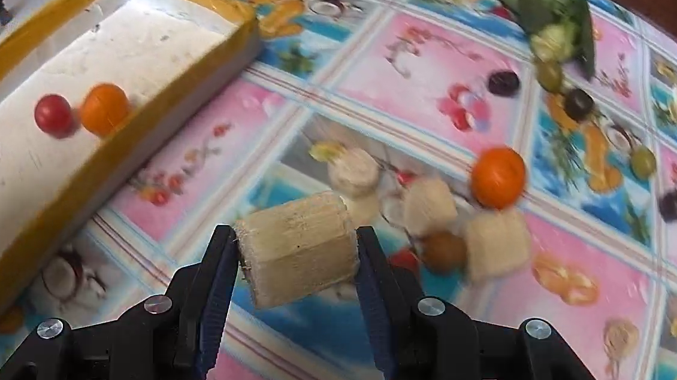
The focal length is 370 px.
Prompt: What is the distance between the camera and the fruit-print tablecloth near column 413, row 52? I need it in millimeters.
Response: 276 millimeters.

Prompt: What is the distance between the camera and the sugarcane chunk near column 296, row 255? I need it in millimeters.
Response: 101 millimeters.

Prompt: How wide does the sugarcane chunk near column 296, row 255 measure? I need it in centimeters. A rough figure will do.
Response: 3 centimeters.

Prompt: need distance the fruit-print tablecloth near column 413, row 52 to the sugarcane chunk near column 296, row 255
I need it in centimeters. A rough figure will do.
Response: 22 centimeters.

